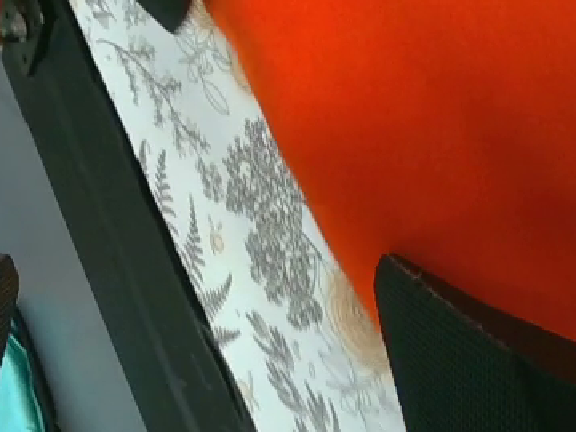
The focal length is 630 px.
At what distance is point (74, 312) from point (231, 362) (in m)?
0.22

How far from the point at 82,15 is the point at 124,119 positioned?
0.07 m

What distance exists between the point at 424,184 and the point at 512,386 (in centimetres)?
6.3

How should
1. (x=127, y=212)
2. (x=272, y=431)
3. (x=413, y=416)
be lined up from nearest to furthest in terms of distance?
(x=413, y=416)
(x=272, y=431)
(x=127, y=212)

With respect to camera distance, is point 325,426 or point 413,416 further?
point 325,426

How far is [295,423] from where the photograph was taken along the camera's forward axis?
280 mm

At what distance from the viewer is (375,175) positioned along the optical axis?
0.15 metres

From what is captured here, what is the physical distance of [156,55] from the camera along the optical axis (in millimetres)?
294

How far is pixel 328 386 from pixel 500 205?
0.14 metres

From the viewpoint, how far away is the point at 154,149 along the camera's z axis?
1.037 ft

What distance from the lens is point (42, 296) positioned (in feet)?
1.75

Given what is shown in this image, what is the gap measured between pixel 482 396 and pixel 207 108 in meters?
0.20

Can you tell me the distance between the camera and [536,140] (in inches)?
5.15

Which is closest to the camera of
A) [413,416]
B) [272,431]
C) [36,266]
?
[413,416]

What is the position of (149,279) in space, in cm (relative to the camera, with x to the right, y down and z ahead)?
(-8.0, 3.6, 35.8)

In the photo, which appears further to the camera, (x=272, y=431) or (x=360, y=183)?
(x=272, y=431)

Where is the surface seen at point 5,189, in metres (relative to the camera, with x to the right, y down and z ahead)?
(-0.259, -0.024, 0.549)

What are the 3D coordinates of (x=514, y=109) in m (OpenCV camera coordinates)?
(0.045, -0.022, 0.133)

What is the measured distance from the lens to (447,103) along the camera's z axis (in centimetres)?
14.1

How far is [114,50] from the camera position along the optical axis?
324 mm

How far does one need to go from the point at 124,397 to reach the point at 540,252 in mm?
366

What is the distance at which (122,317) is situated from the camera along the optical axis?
40.2cm

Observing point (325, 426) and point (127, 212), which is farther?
point (127, 212)
